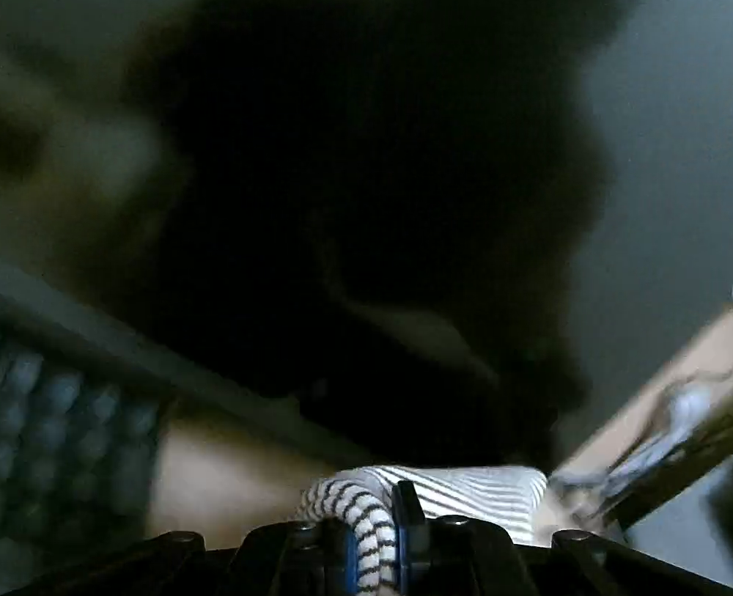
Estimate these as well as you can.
1. In this picture, how far from the camera is the point at <371, 100>? Tell me briefly.
Approximately 6.1 inches.
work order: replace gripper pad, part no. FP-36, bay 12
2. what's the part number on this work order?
FP-36
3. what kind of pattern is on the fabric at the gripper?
dark and white stripes
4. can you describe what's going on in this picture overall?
it's a dim, blurry view with a big dark shape filling most of the middle. at the bottom, a black gripper has hold of some striped cloth, and there's something like a keyboard off to the left. on the right there's a pale wood-coloured edge with some tangled, light-coloured stuff near it.
5. Between point <727, 241> and the point at <371, 100>, what's the distance? Tell me briefly.
Somewhere around 6.5 inches.
